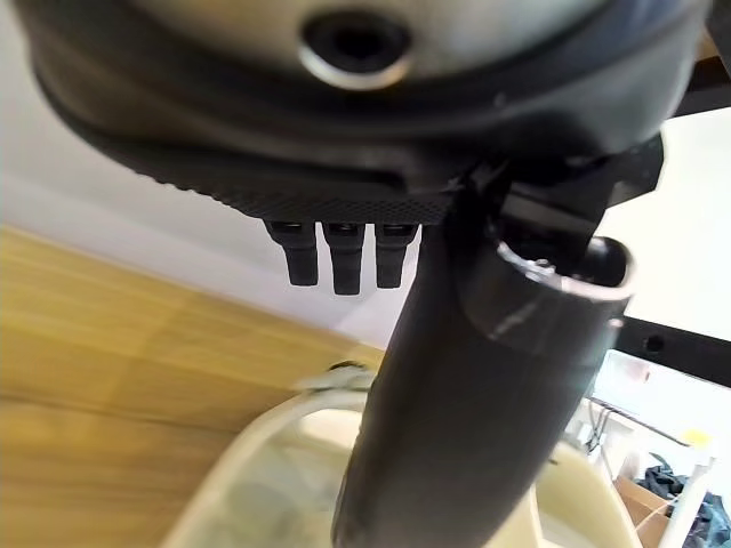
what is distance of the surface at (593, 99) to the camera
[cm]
The surface at (593, 99) appears at a camera distance of 4.8 cm.
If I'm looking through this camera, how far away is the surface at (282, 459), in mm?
The z-distance from the camera to the surface at (282, 459) is 178 mm.
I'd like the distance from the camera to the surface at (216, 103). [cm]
The surface at (216, 103) lies at roughly 4.7 cm from the camera.
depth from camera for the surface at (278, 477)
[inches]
The surface at (278, 477) sits 6.8 in from the camera.
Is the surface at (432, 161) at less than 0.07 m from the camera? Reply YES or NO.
YES
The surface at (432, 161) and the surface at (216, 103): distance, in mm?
distance from the surface at (432, 161) to the surface at (216, 103) is roughly 32 mm
